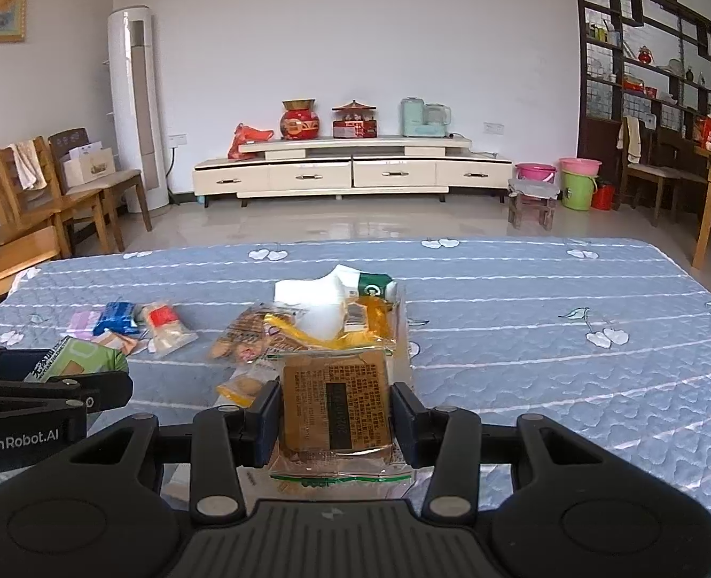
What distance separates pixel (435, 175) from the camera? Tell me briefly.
About 2.51 meters.
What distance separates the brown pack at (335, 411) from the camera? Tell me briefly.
About 0.12 meters.
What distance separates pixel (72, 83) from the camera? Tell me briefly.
About 1.85 meters.
